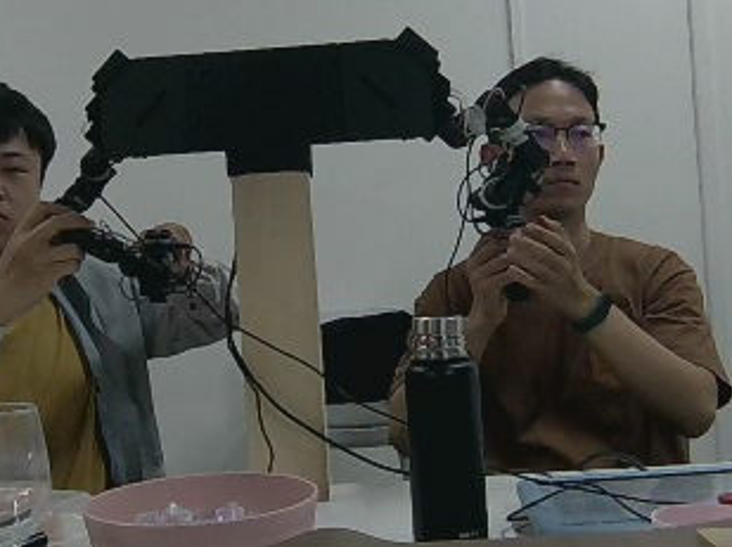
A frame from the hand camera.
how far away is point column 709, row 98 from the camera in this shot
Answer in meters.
It's roughly 2.64m from the lens.
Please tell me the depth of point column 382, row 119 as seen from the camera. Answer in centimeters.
It's 131cm away.
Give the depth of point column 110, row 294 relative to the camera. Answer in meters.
The depth is 1.68m.
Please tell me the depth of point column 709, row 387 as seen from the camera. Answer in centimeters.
I'd say 156cm.
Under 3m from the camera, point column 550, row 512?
yes
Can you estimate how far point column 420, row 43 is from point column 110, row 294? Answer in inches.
My estimate is 26in.
